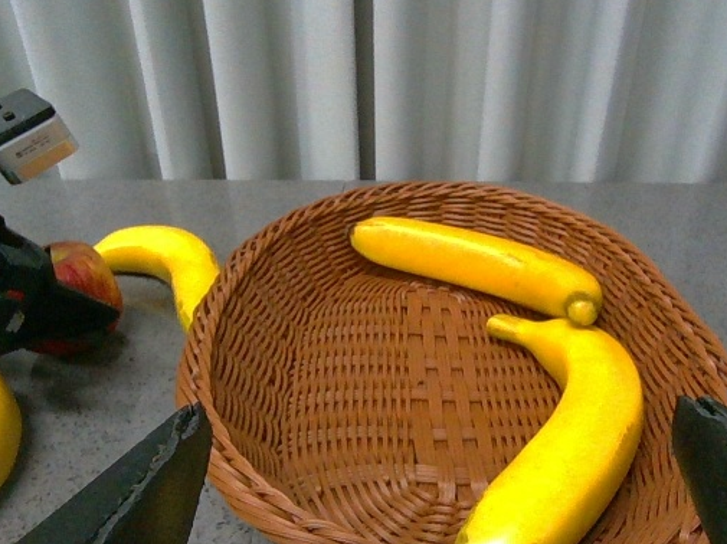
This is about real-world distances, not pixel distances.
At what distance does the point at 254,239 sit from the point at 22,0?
0.424 metres

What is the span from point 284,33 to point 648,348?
487mm

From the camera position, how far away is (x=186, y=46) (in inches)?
24.27

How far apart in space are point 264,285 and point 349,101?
1.061 ft

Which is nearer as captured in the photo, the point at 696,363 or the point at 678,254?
the point at 696,363

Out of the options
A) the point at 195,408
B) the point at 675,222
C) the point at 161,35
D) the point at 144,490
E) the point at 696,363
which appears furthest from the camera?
the point at 161,35

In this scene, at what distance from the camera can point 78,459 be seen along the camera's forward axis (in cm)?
29.3

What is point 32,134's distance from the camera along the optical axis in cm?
27.6

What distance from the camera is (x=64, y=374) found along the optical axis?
0.355 m

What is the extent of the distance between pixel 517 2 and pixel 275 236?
1.180 ft

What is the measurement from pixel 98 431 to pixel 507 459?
0.217 meters

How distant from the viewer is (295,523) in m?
0.179

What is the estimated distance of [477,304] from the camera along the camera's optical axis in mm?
387

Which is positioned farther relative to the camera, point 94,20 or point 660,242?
point 94,20

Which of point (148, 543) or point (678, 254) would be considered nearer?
point (148, 543)

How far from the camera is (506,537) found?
19.5cm

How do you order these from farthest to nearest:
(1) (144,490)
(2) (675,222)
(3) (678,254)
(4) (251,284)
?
(2) (675,222) → (3) (678,254) → (4) (251,284) → (1) (144,490)

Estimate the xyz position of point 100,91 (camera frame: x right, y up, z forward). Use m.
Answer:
(-0.291, 0.200, 0.642)

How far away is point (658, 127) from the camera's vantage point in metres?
0.620

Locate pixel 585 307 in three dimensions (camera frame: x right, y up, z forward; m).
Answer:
(0.119, -0.019, 0.302)

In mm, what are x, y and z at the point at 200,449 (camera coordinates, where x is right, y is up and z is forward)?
(-27, -29, 94)

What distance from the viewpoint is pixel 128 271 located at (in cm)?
45.7

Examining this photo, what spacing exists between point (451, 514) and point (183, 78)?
0.547m
